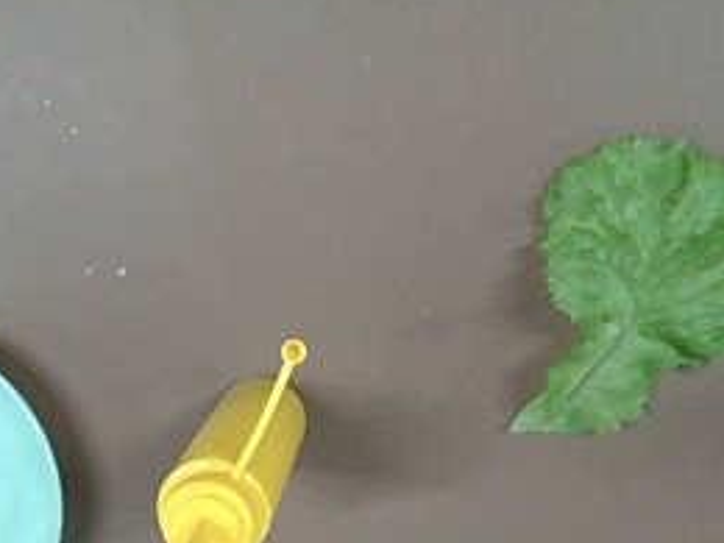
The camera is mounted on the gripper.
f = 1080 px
- So how far away from us is the surface at [238, 151] in this picture in cm? Round it.
= 56
- How far is it from the surface at [388, 474] over to the surface at [329, 15] in cm? Round it.
= 24
- How far is the surface at [343, 441] located from the surface at [238, 151] in cm? Round it.
= 16
